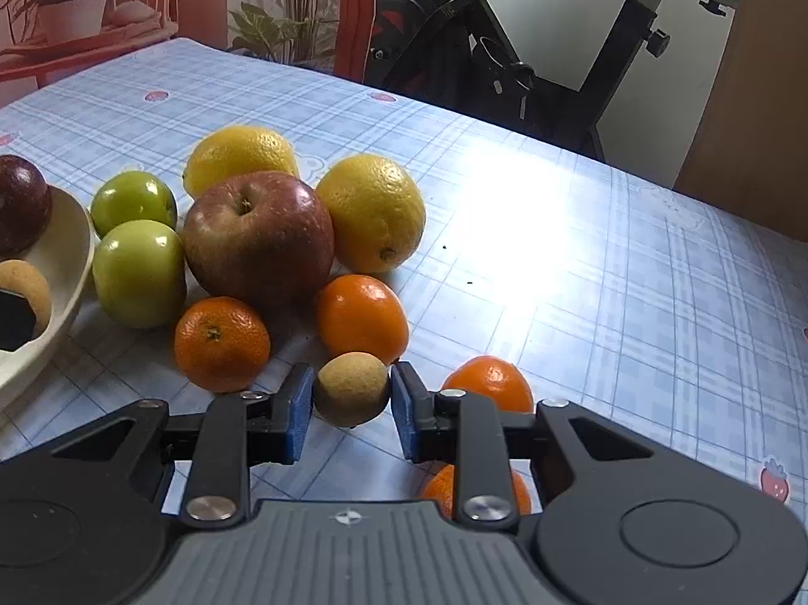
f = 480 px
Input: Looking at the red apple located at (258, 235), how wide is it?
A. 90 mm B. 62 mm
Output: B.
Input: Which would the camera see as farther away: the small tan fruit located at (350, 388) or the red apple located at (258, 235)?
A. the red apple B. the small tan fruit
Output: A.
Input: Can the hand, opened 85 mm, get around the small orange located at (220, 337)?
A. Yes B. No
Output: A.
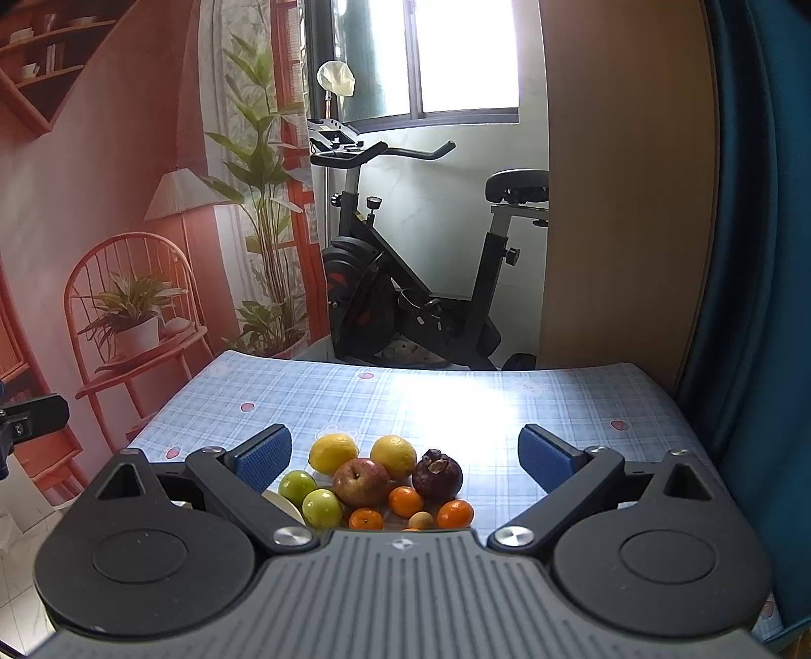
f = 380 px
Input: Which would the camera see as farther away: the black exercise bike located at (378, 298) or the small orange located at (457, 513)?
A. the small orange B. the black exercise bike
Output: B.
